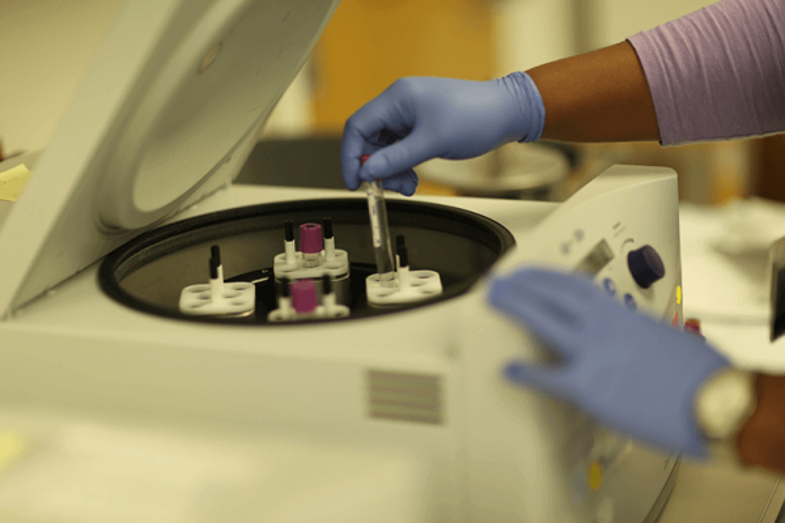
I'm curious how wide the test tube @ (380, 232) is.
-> 1.7 centimeters
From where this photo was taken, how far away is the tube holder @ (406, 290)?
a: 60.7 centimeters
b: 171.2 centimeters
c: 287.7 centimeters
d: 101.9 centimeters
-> d
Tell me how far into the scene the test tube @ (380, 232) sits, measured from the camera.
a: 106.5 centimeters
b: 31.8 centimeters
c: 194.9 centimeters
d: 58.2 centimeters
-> a
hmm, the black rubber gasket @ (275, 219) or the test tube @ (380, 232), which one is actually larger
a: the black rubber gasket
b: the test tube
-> a
